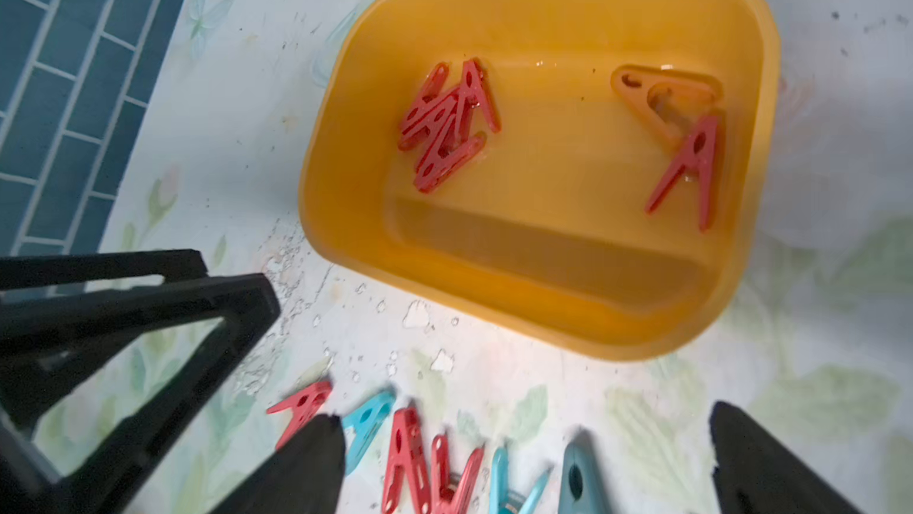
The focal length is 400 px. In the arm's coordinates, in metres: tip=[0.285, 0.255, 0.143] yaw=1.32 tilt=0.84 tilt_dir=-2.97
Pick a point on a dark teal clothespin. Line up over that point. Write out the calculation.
Dark teal clothespin: at (582, 489)
Going straight down, the gripper lands at: (620, 370)
Gap right in the image ≈ -0.022 m
Gap up in the image ≈ -0.053 m
Image right, in the arm's axes = (cos(yaw), sin(yaw)) = (cos(1.32), sin(1.32)) = (0.248, 0.969)
Image up, in the arm's axes = (-sin(yaw), cos(yaw)) = (-0.969, 0.248)
Move = gap right * image right + gap up * image up = -0.022 * (0.248, 0.969) + (-0.053) * (-0.969, 0.248) = (0.046, -0.034) m
New position = tip + move = (0.285, 0.255) + (0.046, -0.034) = (0.331, 0.221) m
Distance to move = sqrt(0.046^2 + (-0.034)^2) = 0.057 m
Lined up already (within 0.02 m)? 0.057 >= 0.02, so no
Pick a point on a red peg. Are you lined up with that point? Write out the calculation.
Red peg: at (449, 499)
Going straight down, the gripper lands at: (620, 370)
Gap right in the image ≈ -0.100 m
Gap up in the image ≈ -0.069 m
Image right, in the arm's axes = (cos(yaw), sin(yaw)) = (cos(1.32), sin(1.32)) = (0.248, 0.969)
Image up, in the arm's axes = (-sin(yaw), cos(yaw)) = (-0.969, 0.248)
Move = gap right * image right + gap up * image up = -0.100 * (0.248, 0.969) + (-0.069) * (-0.969, 0.248) = (0.042, -0.114) m
New position = tip + move = (0.285, 0.255) + (0.042, -0.114) = (0.327, 0.141) m
Distance to move = sqrt(0.042^2 + (-0.114)^2) = 0.121 m
Lined up (within 0.02 m)? 0.121 >= 0.02, so no
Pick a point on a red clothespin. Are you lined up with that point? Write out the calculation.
Red clothespin: at (304, 403)
Going straight down, the gripper lands at: (620, 370)
Gap right in the image ≈ -0.220 m
Gap up in the image ≈ -0.032 m
Image right, in the arm's axes = (cos(yaw), sin(yaw)) = (cos(1.32), sin(1.32)) = (0.248, 0.969)
Image up, in the arm's axes = (-sin(yaw), cos(yaw)) = (-0.969, 0.248)
Move = gap right * image right + gap up * image up = -0.220 * (0.248, 0.969) + (-0.032) * (-0.969, 0.248) = (-0.024, -0.221) m
New position = tip + move = (0.285, 0.255) + (-0.024, -0.221) = (0.261, 0.034) m
Distance to move = sqrt((-0.024)^2 + (-0.221)^2) = 0.222 m
Lined up (within 0.02 m)? 0.222 >= 0.02, so no
